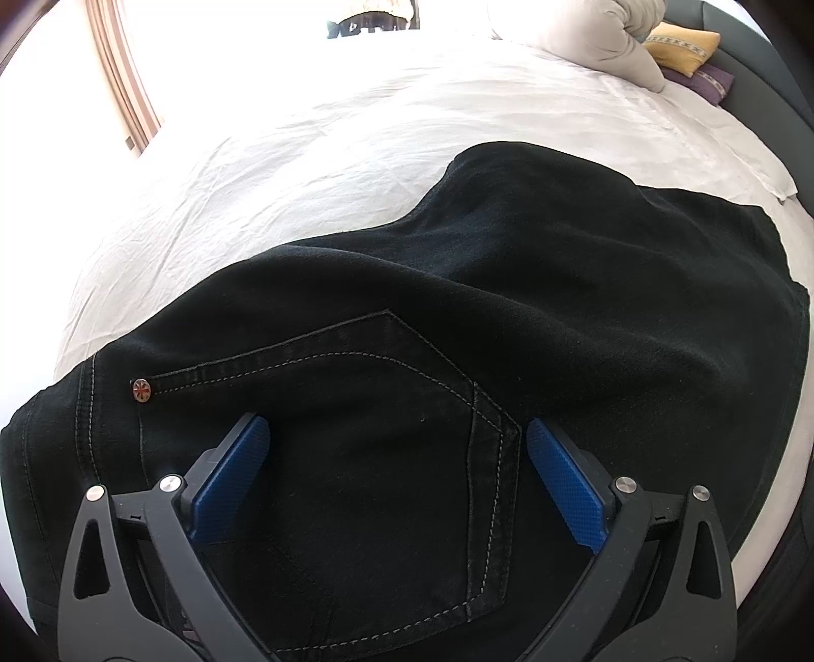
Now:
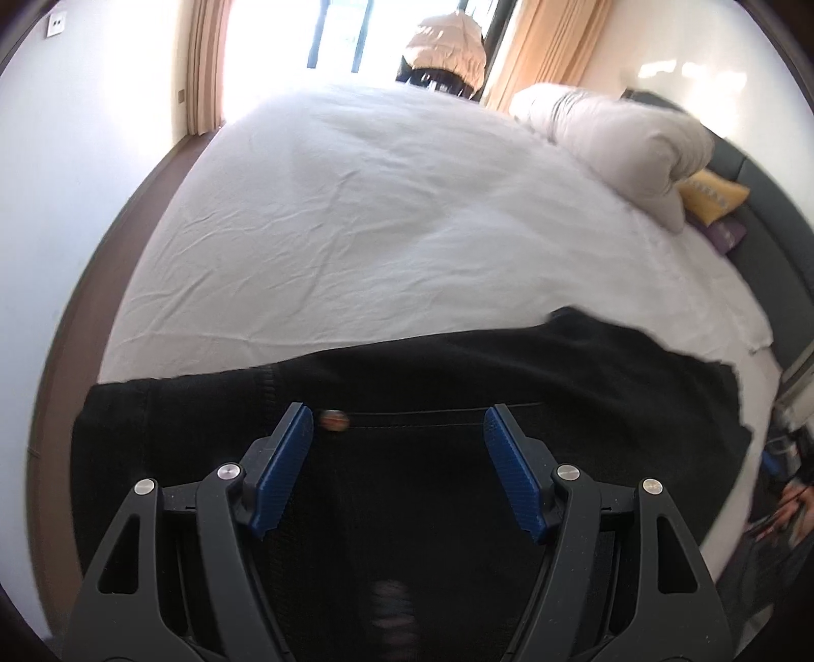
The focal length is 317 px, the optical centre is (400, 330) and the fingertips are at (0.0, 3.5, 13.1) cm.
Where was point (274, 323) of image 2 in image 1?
[132, 309]
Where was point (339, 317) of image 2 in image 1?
[175, 281]
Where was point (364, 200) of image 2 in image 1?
[231, 159]
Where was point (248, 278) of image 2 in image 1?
[117, 280]
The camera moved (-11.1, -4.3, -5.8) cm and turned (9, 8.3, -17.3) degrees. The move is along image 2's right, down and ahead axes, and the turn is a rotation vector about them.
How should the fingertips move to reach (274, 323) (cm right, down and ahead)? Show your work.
Same point in image 1: (132, 309)
Lens distortion: too large to triangulate
Depth by eye ≈ 18.4 cm
Right of the camera ≈ -7.7 cm
Down from the camera ≈ -0.5 cm
From the fingertips = (right, down, depth) − fingertips = (-7.7, -0.5, 18.4) − (0.0, 3.5, 13.1) = (-7.7, -4.0, 5.3) cm
If I closed now, would that point be between the fingertips? no
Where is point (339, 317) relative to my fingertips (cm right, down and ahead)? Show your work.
Same point in image 1: (175, 281)
Lens distortion: too large to triangulate
Depth by eye ≈ 20.1 cm
Right of the camera = (x − centre x) × depth / focal length = (339 − 400) × 20.1 / 317 = -3.9 cm
Down from the camera = (y − centre y) × depth / focal length = (317 − 330) × 20.1 / 317 = -0.8 cm
From the fingertips = (right, down, depth) − fingertips = (-3.9, -0.8, 20.1) − (0.0, 3.5, 13.1) = (-3.9, -4.3, 7.0) cm
If I closed now, would that point be between the fingertips? no
